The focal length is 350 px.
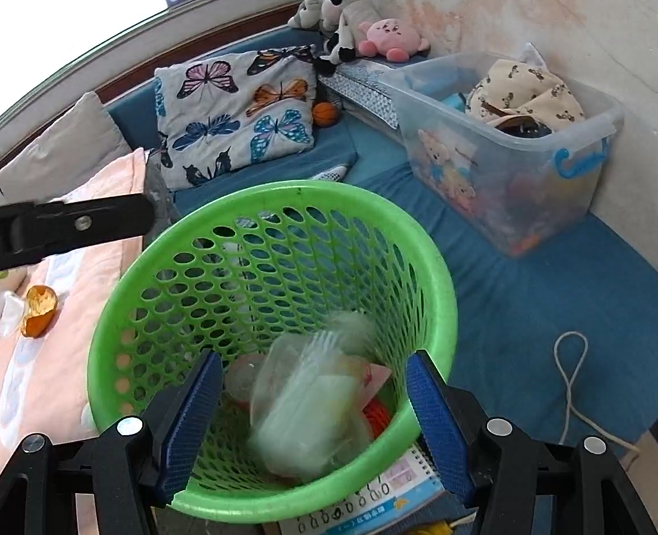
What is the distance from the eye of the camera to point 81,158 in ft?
3.32

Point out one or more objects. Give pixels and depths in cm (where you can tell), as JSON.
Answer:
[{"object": "green mesh basket", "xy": [300, 191]}, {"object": "clear plastic bottle", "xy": [311, 412]}, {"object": "booklet", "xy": [369, 510], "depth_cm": 31.3}, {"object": "orange peel", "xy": [39, 306], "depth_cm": 29.0}]

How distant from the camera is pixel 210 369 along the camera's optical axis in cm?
10.3

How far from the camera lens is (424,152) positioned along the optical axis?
2.267 ft

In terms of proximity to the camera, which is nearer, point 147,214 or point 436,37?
point 147,214

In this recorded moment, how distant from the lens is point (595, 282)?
0.47 meters

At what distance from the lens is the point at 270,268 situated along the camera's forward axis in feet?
1.22

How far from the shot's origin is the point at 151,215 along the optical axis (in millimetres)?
141

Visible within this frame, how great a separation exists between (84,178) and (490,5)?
4.525ft

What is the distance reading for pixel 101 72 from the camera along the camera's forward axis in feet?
4.77

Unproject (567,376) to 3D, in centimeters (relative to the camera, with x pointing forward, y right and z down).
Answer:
(38.8, 32.8, 14.9)

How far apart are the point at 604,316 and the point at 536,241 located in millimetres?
187

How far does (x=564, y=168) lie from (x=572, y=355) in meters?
0.27

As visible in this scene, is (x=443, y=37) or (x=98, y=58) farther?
(x=98, y=58)

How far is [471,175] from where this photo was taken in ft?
1.81

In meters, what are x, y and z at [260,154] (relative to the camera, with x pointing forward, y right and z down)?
(1.050, -0.211, -0.353)

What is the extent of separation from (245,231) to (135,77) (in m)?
1.47

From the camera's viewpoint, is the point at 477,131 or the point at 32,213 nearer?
the point at 32,213
